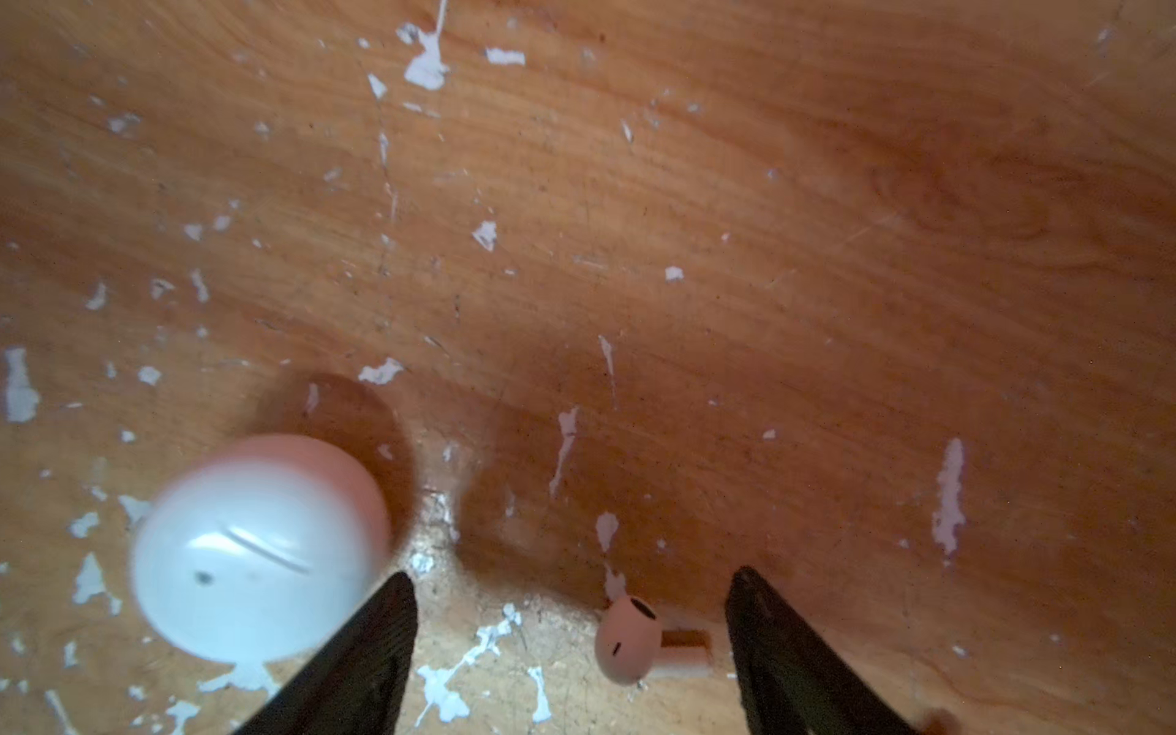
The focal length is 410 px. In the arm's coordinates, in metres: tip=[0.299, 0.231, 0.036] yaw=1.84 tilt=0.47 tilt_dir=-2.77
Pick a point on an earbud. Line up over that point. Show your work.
Earbud: at (631, 654)
Where the gripper would land: (572, 553)
Gap right in the picture ≈ 0.015 m
Gap up in the picture ≈ -0.023 m
Picture right, in the arm's axes = (cos(yaw), sin(yaw)) = (cos(1.84), sin(1.84)) = (-0.266, 0.964)
Picture up, in the arm's axes = (-sin(yaw), cos(yaw)) = (-0.964, -0.266)
Move = gap right × picture right + gap up × picture up = 0.015 × (-0.266, 0.964) + (-0.023) × (-0.964, -0.266) = (0.018, 0.021) m
Goal = tip + move = (0.299, 0.231) + (0.018, 0.021) = (0.317, 0.252) m
Length of the move = √(0.018² + 0.021²) = 0.028 m
Lined up before moving (within 0.02 m)? 0.028 ≥ 0.02, so no
